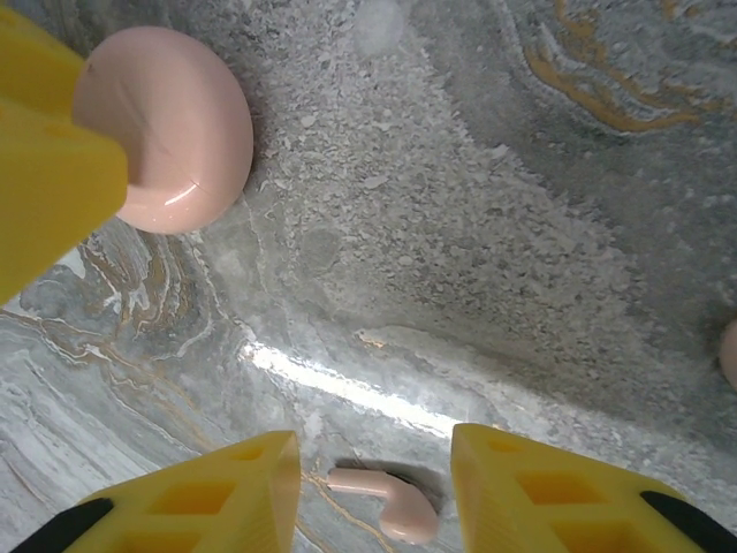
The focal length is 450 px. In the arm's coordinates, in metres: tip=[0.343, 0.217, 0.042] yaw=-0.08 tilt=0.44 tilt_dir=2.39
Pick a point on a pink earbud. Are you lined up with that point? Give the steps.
Pink earbud: at (388, 509)
Spot straight below the gripper: (409, 394)
Error right in the picture ≈ -0.004 m
Error up in the picture ≈ -0.030 m
Picture right, in the arm's axes = (cos(yaw), sin(yaw)) = (cos(-0.08), sin(-0.08)) = (0.997, -0.080)
Picture up, in the arm's axes = (-sin(yaw), cos(yaw)) = (0.080, 0.997)
Move = error right · picture right + error up · picture up = -0.004 · (0.997, -0.080) + (-0.030) · (0.080, 0.997) = (-0.006, -0.030) m
Goal = tip + move = (0.343, 0.217) + (-0.006, -0.030) = (0.337, 0.187) m
Length of the move = √((-0.006)² + (-0.030)²) = 0.031 m
Lined up (within 0.02 m)? 0.031 ≥ 0.02, so no
